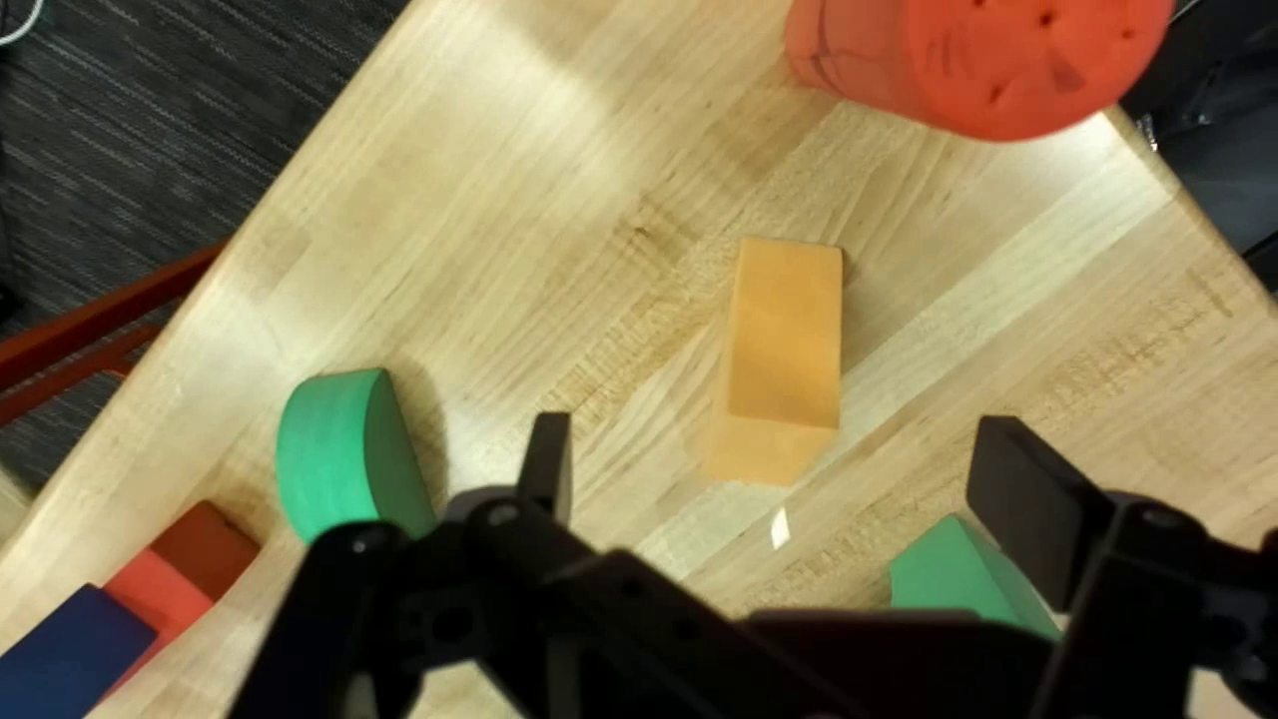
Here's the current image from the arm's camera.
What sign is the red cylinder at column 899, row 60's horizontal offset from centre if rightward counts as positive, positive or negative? positive
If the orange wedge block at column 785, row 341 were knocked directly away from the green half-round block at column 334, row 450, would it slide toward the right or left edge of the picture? right
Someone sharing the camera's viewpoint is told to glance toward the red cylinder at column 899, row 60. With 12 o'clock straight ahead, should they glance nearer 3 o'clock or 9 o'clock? 3 o'clock
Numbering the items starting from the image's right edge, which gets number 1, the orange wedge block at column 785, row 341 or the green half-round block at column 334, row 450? the orange wedge block
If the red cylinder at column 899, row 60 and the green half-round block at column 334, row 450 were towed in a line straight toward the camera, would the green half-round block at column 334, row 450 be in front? no
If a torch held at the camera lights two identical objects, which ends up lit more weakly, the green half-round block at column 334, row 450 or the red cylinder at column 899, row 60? the green half-round block
